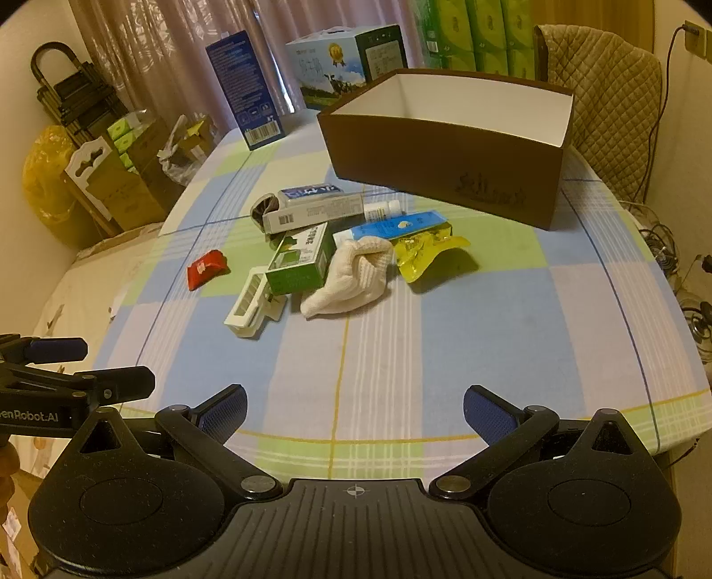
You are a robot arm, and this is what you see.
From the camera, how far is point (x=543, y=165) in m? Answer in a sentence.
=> It's about 0.29 meters away.
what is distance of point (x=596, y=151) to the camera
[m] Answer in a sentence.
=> The depth is 0.67 meters.
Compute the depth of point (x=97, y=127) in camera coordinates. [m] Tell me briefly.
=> 1.25 meters or so.
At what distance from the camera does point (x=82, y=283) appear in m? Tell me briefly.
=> Roughly 1.15 meters.
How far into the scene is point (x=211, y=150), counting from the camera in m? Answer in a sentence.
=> It's roughly 1.13 meters from the lens.
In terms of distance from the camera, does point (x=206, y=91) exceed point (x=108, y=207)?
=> Yes.
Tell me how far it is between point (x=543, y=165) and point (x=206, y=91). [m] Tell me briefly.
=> About 1.82 meters, straight-line.
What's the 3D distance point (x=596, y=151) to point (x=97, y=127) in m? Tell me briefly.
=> Around 2.30 meters.
